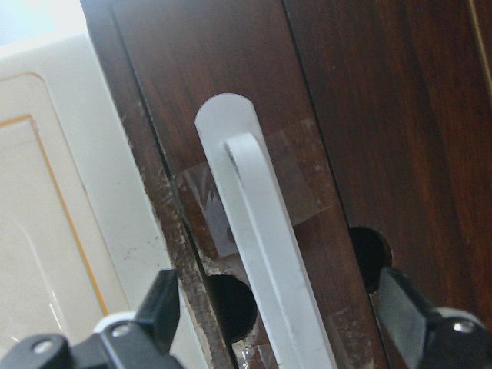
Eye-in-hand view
Input: What left/right and up/down correction puts the handle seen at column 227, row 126 dead ahead of the jaws?
[A] right: 2.4 cm, then up: 6.2 cm
[B] left: 2.4 cm, then down: 6.2 cm
[C] left: 2.4 cm, then up: 6.2 cm
[D] right: 2.4 cm, then down: 6.2 cm
Output: [C]
Input: Camera-to-handle range?
[A] 29.1 cm
[B] 17.1 cm
[C] 49.3 cm
Output: [B]
